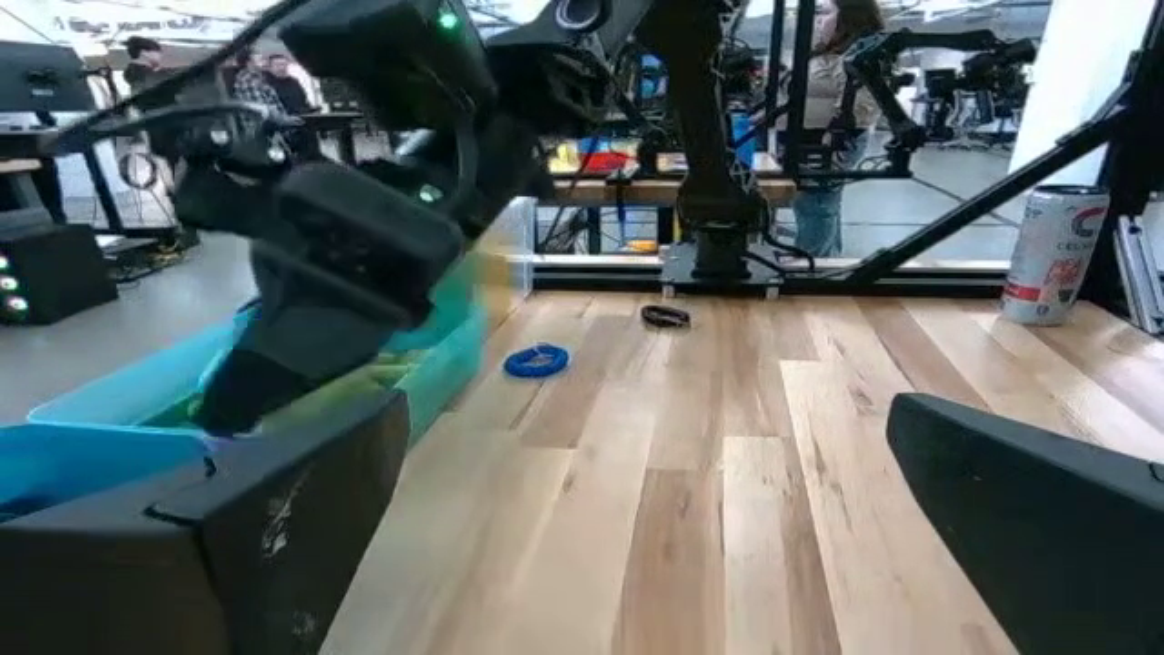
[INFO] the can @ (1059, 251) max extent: 6.0 inches
